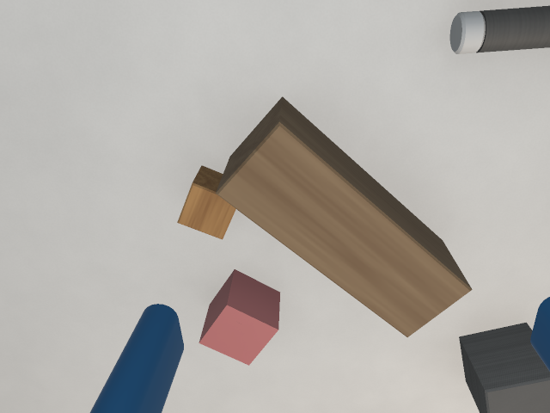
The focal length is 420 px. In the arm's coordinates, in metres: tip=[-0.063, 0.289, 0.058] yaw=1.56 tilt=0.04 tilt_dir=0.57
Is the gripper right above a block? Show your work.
Block: at (340, 220)
Going straight down, the gripper lands at: (332, 199)
Error right in the picture ≈ 0.004 m
Error up in the picture ≈ -0.010 m
Picture right, in the arm's axes = (cos(yaw), sin(yaw)) = (cos(1.56), sin(1.56)) = (0.011, 1.000)
Picture up, in the arm's axes = (-sin(yaw), cos(yaw)) = (-1.000, 0.011)
Move = error right × picture right + error up × picture up = 0.004 × (0.011, 1.000) + (-0.010) × (-1.000, 0.011) = (0.010, 0.004) m
New position = tip + move = (-0.063, 0.289) + (0.010, 0.004) = (-0.053, 0.293) m
Length of the move = √(0.010² + 0.004²) = 0.011 m
Lined up (within 0.02 m)? 0.011 < 0.02, so yes
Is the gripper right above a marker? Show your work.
Marker: at (546, 27)
Going straight down, the gripper lands at: (332, 199)
Error right in the picture ≈ 0.084 m
Error up in the picture ≈ 0.056 m
Picture right, in the arm's axes = (cos(yaw), sin(yaw)) = (cos(1.56), sin(1.56)) = (0.011, 1.000)
Picture up, in the arm's axes = (-sin(yaw), cos(yaw)) = (-1.000, 0.011)
Move = error right × picture right + error up × picture up = 0.084 × (0.011, 1.000) + 0.056 × (-1.000, 0.011) = (-0.055, 0.085) m
New position = tip + move = (-0.063, 0.289) + (-0.055, 0.085) = (-0.118, 0.374) m
Length of the move = √((-0.055)² + 0.085²) = 0.101 m
Lined up (within 0.02 m)? 0.101 ≥ 0.02, so no
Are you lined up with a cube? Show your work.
Cube: at (206, 206)
Going straight down, the gripper lands at: (332, 199)
Error right in the picture ≈ -0.053 m
Error up in the picture ≈ -0.012 m
Picture right, in the arm's axes = (cos(yaw), sin(yaw)) = (cos(1.56), sin(1.56)) = (0.011, 1.000)
Picture up, in the arm's axes = (-sin(yaw), cos(yaw)) = (-1.000, 0.011)
Move = error right × picture right + error up × picture up = -0.053 × (0.011, 1.000) + (-0.012) × (-1.000, 0.011) = (0.011, -0.053) m
New position = tip + move = (-0.063, 0.289) + (0.011, -0.053) = (-0.052, 0.236) m
Length of the move = √(0.011² + (-0.053)²) = 0.054 m
Lined up (within 0.02 m)? 0.054 ≥ 0.02, so no
